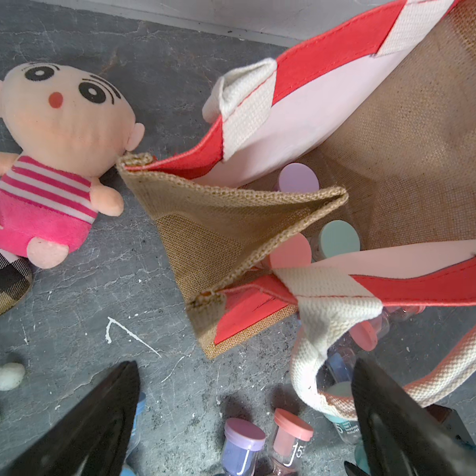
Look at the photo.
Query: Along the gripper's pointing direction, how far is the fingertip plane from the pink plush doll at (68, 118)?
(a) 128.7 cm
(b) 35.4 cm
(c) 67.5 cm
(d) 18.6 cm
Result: d
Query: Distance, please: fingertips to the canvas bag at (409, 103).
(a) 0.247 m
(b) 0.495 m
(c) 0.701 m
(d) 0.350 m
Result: a
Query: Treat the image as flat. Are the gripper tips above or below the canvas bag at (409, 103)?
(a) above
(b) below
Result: b
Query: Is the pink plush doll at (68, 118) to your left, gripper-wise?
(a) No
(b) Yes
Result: b
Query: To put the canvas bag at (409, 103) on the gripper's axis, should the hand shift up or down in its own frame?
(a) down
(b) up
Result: b
